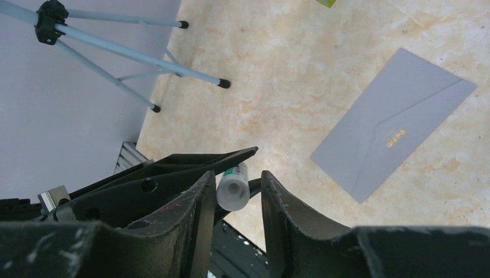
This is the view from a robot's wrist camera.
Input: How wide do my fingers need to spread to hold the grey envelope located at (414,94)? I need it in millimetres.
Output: 111 millimetres.
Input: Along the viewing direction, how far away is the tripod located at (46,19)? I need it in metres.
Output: 0.364 metres.
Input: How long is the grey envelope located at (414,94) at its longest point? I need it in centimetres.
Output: 22.0 centimetres.
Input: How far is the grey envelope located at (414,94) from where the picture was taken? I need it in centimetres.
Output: 36.2 centimetres.
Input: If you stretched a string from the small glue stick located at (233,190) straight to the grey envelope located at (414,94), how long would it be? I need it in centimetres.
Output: 34.1 centimetres.
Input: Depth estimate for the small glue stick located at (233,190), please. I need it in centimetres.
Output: 15.8 centimetres.
